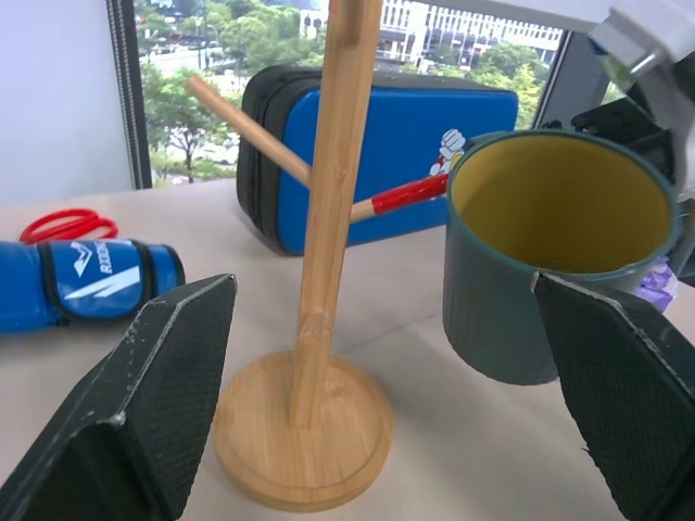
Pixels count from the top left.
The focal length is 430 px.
Prompt: Estimate the camera's range to the spot at pixel (x=38, y=447).
Response: Approximately 5.3 cm

Prompt: Figure out whether the spot at pixel (x=117, y=259) or the red-tipped peg at (x=407, y=195) is nearer the camera.
Response: The red-tipped peg at (x=407, y=195)

Prompt: Depth check: which is nearer the camera, the spot at pixel (x=617, y=150) or the spot at pixel (x=609, y=296)?
Response: The spot at pixel (x=609, y=296)

Prompt: What is the distance between the camera and the spot at pixel (x=108, y=211)?
Response: Approximately 52.3 cm

Prompt: From where the camera stands, is the spot at pixel (x=640, y=413) or the spot at pixel (x=126, y=246) closer?
Response: The spot at pixel (x=640, y=413)

